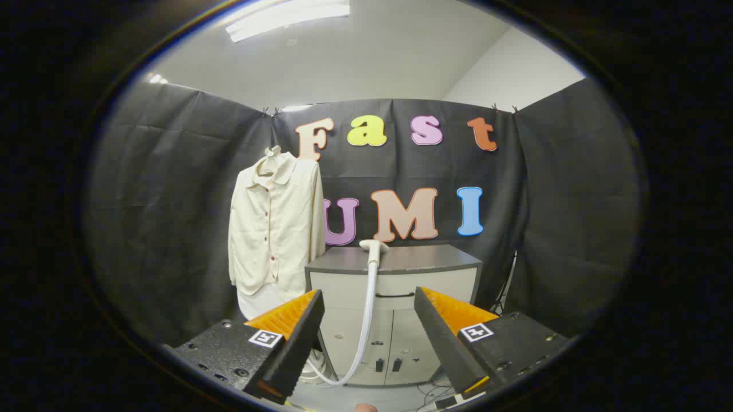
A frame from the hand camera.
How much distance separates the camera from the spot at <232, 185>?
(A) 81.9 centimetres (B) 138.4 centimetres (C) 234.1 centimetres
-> (A) 81.9 centimetres
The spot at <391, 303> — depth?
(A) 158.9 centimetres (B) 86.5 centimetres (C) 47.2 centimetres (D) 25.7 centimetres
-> (C) 47.2 centimetres
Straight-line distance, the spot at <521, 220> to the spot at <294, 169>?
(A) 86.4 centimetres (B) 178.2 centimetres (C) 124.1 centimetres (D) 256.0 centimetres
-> (C) 124.1 centimetres
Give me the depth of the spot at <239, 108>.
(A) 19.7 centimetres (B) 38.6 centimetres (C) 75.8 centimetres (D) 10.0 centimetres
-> (C) 75.8 centimetres
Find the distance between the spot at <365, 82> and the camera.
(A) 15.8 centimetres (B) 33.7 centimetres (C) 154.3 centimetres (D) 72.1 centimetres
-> (C) 154.3 centimetres
